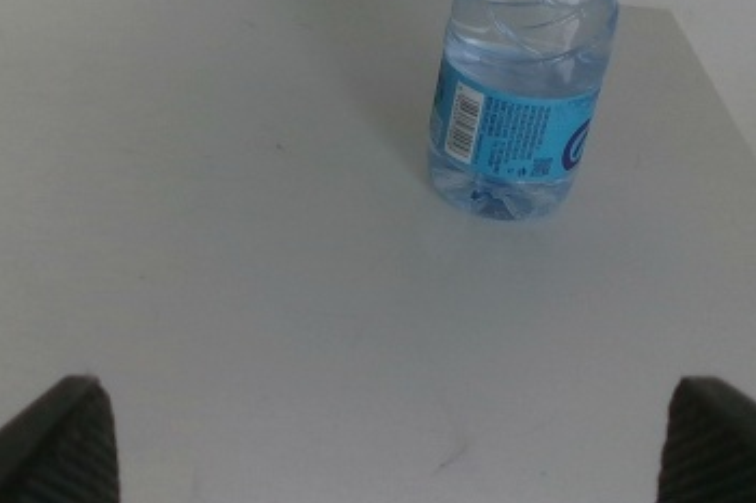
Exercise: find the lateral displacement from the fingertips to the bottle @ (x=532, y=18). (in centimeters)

In the left-right direction, the bottle @ (x=532, y=18) is displaced from the claw by 6 cm to the right.

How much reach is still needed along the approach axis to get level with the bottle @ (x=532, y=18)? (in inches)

The remaining forward travel before the fingers are even with the bottle @ (x=532, y=18) is 10 in.

